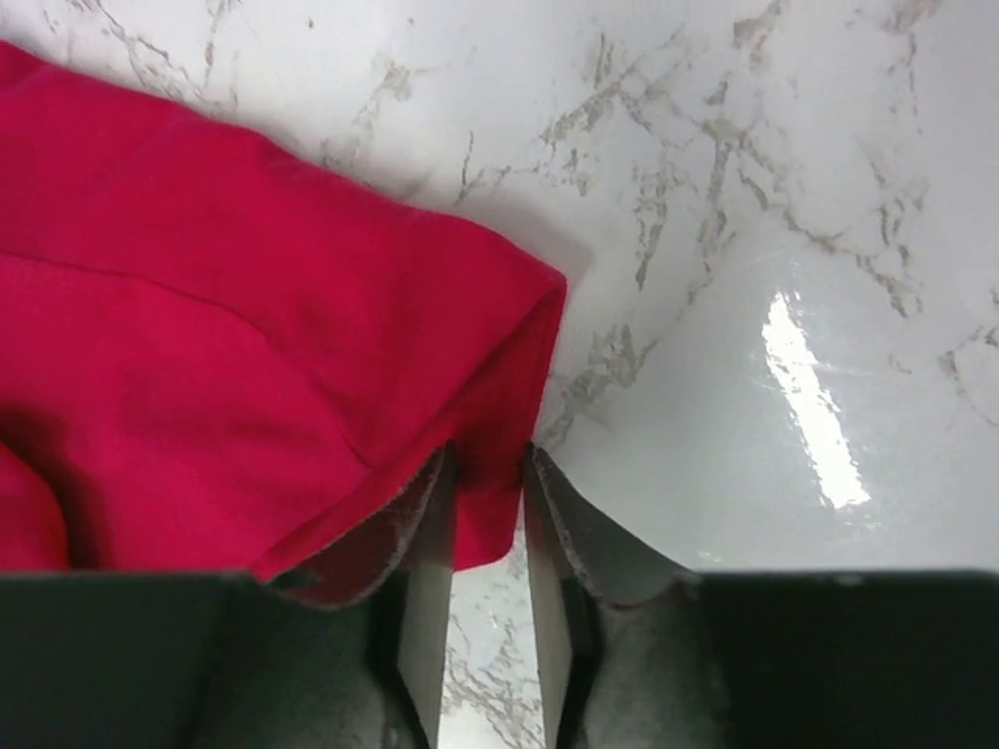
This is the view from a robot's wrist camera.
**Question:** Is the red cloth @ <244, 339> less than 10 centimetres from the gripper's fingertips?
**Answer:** yes

